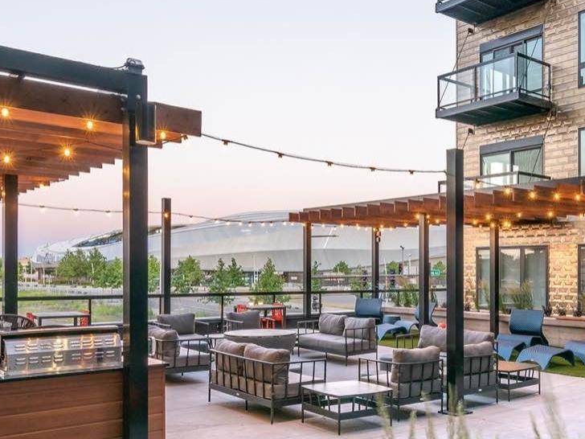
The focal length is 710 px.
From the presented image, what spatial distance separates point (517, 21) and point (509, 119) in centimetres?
215

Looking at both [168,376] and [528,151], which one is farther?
[528,151]

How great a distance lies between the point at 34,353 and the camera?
16.5 feet

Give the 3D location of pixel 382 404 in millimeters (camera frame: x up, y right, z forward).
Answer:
(-305, 151, 1170)

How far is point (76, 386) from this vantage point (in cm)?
509

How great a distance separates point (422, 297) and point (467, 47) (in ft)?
24.7

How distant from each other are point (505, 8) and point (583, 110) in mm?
2981

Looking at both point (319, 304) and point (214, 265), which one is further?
point (214, 265)

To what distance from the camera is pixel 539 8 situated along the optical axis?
15076 mm

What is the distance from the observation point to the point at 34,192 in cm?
1250

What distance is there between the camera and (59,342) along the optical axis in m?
5.16

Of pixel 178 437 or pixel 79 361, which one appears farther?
pixel 178 437

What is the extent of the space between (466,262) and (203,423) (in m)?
10.8

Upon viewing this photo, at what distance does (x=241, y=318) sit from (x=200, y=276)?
7102 millimetres

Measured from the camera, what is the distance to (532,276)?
49.7 ft

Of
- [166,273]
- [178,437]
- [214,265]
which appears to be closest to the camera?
[178,437]

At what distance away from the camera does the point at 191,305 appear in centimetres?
1618

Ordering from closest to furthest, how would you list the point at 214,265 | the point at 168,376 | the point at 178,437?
the point at 178,437
the point at 168,376
the point at 214,265

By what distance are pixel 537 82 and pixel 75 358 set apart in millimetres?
12448

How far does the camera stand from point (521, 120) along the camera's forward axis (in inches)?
603

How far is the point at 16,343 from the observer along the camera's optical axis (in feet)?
16.3

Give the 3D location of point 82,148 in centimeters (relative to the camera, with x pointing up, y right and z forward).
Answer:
(70, -205, 713)

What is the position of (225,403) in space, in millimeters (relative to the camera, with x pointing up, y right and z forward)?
(-1996, -719, 7768)
